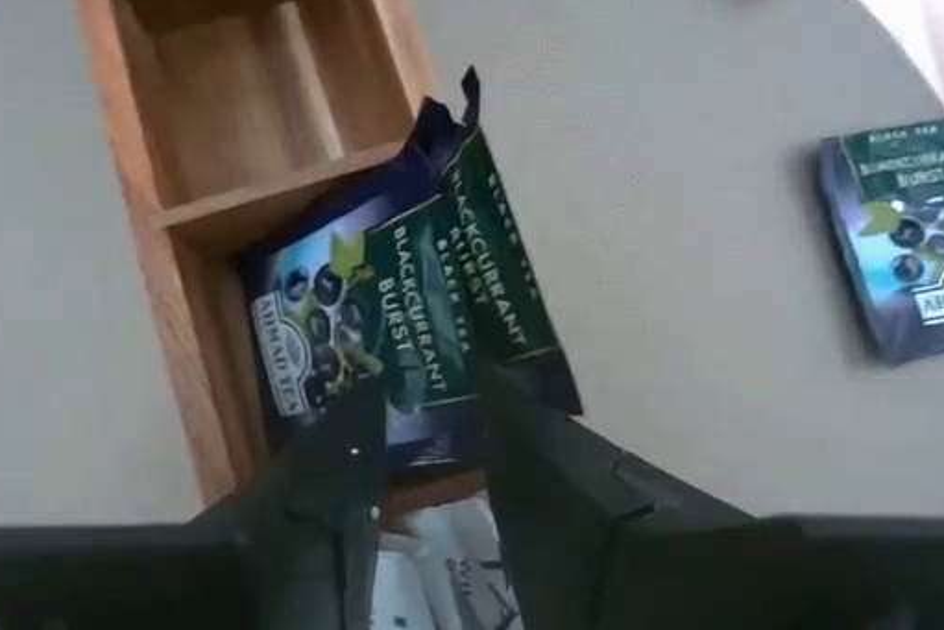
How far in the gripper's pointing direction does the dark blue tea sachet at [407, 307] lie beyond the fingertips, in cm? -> 2.4 cm
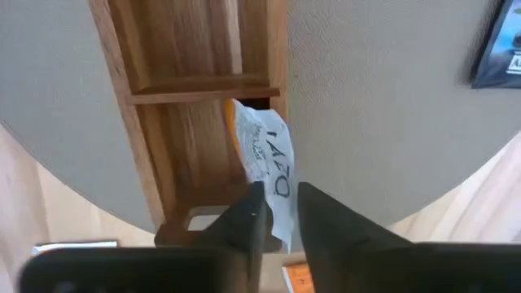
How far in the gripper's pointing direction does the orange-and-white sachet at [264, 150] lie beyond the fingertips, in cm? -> 0.6 cm
